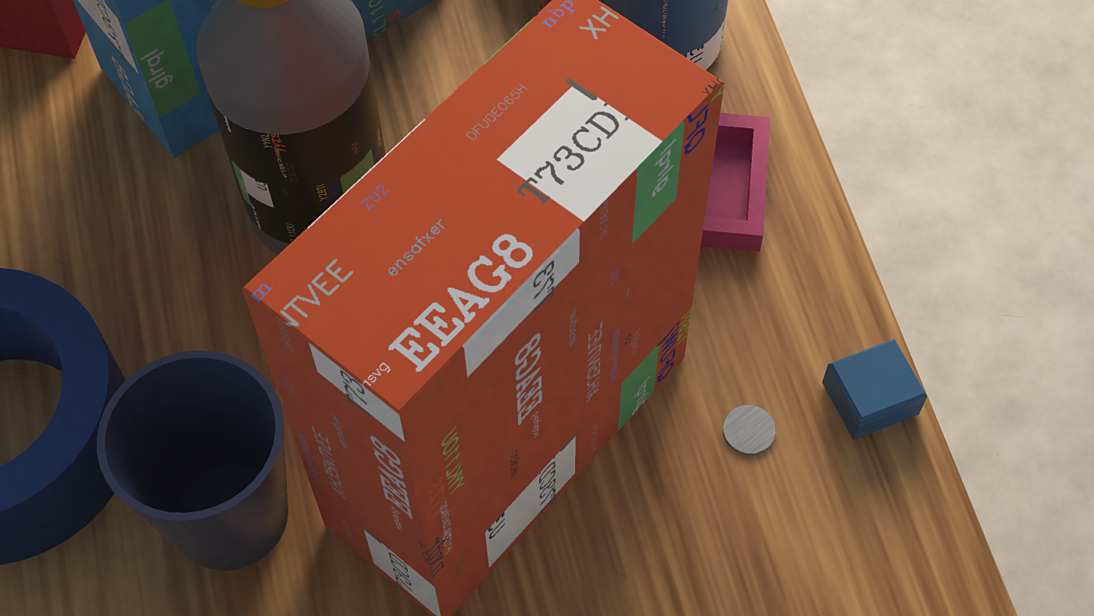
- From where this photo was taken, how far away is the block @ (874, 388)?
- 668 mm
- Is the cup @ (200, 456) nearer the camera than the spot at (517, 323) is?
- no
- If you stretched a string from the cup @ (200, 456) straight to the box @ (494, 296), how long would it be?
- 224 mm
- For the coin @ (748, 430) and the box @ (494, 296), whose distance to the camera is larger?
- the coin
- Looking at this photo, would you say the spot at (19, 90) is nearer to the camera than the spot at (255, 91)?
- no
